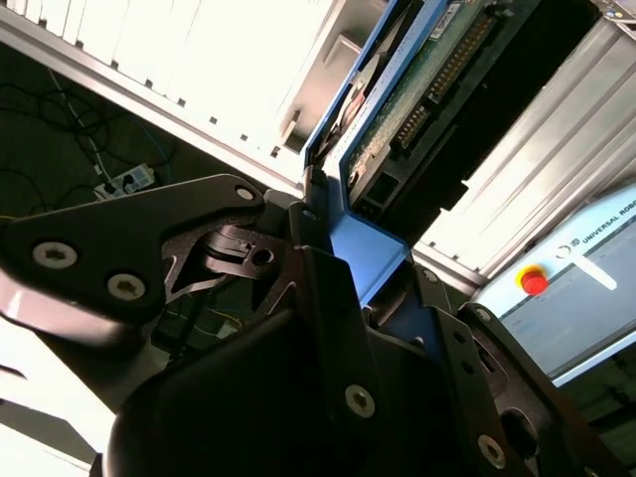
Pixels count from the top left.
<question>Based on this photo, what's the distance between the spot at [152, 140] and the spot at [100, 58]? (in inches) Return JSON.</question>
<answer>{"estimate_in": 38.4}</answer>
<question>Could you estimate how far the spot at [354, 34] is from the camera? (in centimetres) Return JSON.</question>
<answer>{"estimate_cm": 39.9}</answer>
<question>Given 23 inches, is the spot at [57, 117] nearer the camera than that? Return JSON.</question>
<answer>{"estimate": false}</answer>
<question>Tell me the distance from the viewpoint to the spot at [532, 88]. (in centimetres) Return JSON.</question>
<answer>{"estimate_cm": 10.7}</answer>
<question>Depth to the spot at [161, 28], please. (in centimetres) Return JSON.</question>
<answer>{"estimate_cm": 41.0}</answer>
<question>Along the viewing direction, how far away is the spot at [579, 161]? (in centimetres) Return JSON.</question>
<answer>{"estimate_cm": 46.2}</answer>
